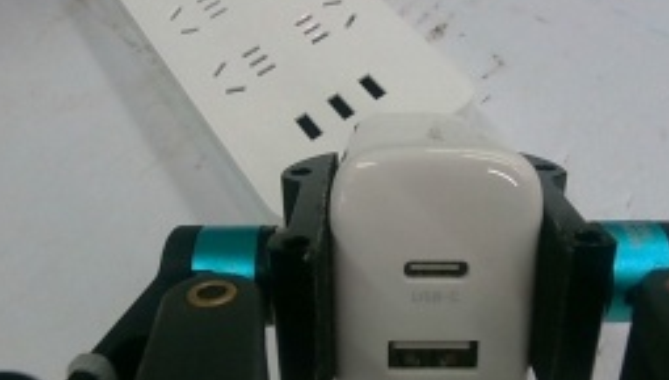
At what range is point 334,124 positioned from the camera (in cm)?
20.8

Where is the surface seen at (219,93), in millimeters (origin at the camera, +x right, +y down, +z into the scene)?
(-44, -37, 226)

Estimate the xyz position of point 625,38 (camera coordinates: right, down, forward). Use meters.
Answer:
(0.126, -0.066, 0.243)

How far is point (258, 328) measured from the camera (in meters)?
0.069

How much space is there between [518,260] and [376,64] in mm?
141

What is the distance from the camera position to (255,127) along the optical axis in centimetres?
21.4

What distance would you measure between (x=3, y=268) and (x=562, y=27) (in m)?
0.258

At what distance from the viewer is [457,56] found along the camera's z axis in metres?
0.254

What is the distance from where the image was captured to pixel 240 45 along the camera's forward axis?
23.8 cm

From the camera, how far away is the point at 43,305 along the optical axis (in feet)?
0.742

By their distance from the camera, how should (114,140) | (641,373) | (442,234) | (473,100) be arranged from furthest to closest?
(114,140) → (473,100) → (442,234) → (641,373)

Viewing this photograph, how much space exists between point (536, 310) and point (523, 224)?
0.016m

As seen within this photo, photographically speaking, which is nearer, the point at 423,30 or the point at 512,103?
the point at 512,103

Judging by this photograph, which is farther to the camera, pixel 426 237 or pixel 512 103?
pixel 512 103

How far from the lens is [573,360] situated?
8.5 centimetres

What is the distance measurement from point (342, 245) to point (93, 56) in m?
0.245

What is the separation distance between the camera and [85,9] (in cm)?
31.5

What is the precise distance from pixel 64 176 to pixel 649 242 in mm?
240

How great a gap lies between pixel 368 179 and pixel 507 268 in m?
0.027

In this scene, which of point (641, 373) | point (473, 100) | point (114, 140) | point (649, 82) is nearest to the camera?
point (641, 373)

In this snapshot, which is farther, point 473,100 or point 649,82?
point 649,82

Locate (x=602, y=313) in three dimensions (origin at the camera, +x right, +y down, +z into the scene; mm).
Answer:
(40, 19, 82)

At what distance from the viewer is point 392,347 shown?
9.6cm
